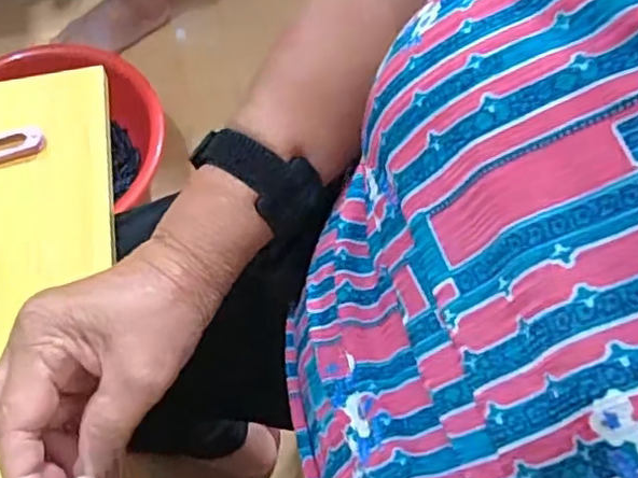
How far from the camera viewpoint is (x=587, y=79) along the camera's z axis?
0.20 metres

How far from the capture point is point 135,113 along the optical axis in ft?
3.33

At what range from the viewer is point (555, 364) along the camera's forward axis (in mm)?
198

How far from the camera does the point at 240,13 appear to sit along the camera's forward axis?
1.17 metres

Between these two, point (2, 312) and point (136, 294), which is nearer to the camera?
point (136, 294)

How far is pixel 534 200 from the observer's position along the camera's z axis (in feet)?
0.67

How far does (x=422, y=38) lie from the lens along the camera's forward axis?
9.67 inches

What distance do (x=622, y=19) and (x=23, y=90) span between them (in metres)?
0.40

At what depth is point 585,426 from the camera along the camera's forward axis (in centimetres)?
19.1

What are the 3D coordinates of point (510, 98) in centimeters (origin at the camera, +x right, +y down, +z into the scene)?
(5.5, -4.1, 21.0)

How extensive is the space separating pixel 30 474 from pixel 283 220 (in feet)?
0.54

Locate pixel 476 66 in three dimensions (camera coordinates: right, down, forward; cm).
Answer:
(4.8, -5.4, 22.0)

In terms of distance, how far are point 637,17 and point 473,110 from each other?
0.162 feet

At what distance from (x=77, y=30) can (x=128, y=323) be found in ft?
2.88

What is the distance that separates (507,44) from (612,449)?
0.377 ft

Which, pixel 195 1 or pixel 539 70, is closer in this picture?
pixel 539 70

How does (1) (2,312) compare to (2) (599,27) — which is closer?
(2) (599,27)

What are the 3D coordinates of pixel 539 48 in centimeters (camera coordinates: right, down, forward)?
(6.3, -5.5, 20.8)

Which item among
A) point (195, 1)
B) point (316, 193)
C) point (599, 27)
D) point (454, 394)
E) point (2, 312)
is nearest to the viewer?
point (599, 27)

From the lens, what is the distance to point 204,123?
1124 millimetres

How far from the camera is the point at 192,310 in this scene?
0.32 m

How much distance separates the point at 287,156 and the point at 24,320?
145 mm

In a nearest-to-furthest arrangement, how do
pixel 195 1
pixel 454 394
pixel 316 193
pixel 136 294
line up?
1. pixel 454 394
2. pixel 136 294
3. pixel 316 193
4. pixel 195 1
